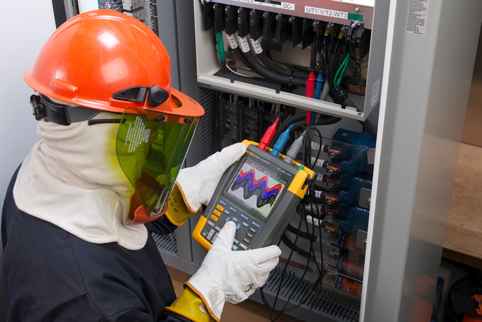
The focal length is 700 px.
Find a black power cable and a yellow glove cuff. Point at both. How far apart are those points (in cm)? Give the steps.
Black power cable: pixel (271, 73), depth: about 169.6 cm
Yellow glove cuff: pixel (178, 207), depth: about 164.3 cm
Difference in the image plane: about 39.1 cm
Depth difference = 169.6 - 164.3 = 5.3 cm
Straight-line distance = sqrt(difference in the image plane^2 + depth difference^2) = sqrt(39.1^2 + 5.3^2) = 39.5 cm
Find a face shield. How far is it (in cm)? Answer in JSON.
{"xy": [152, 157], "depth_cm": 131.8}
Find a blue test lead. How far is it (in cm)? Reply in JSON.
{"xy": [317, 93], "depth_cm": 164.1}
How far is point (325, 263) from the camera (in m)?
1.836
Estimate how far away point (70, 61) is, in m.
1.225
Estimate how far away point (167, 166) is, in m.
1.353
